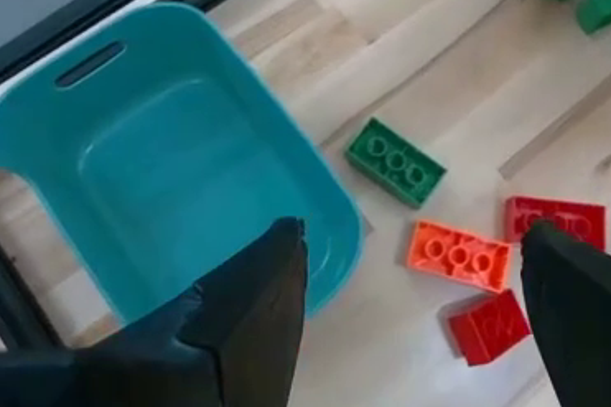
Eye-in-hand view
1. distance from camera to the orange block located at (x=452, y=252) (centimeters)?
35.2 cm
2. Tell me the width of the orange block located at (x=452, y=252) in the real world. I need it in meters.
0.031 m
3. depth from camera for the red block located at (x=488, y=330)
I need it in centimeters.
33.6 cm
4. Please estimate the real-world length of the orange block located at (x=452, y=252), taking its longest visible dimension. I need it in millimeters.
66 mm
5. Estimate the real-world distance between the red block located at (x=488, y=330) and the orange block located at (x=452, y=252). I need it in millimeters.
53 mm
